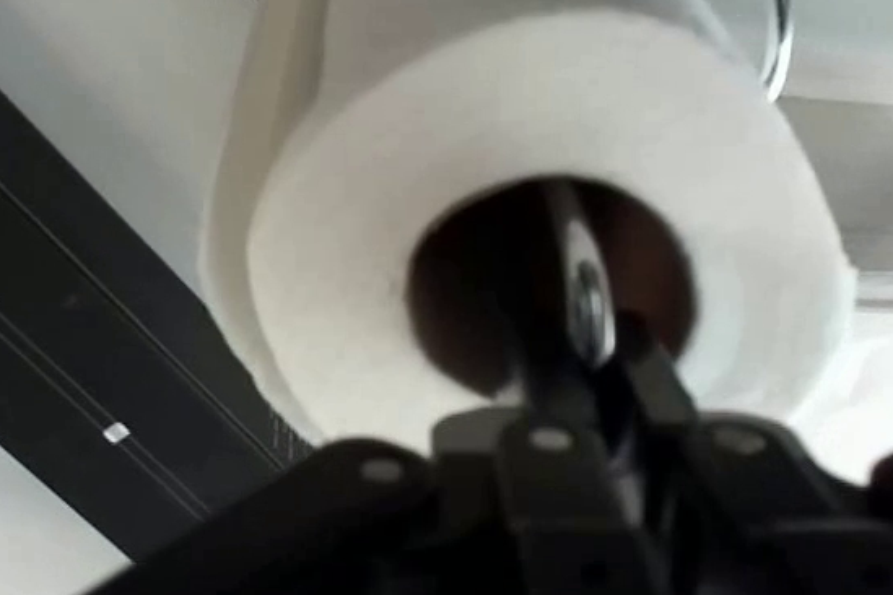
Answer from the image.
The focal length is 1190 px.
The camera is 488 millimetres above the tabletop.
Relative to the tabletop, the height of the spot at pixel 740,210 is 341 millimetres.
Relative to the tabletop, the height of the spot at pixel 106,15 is 0 millimetres.
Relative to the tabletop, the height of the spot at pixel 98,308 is 61 millimetres.
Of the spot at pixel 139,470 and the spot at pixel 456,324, the spot at pixel 456,324 is higher.
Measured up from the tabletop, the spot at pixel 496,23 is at 339 millimetres.
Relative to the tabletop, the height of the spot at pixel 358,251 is 338 millimetres.
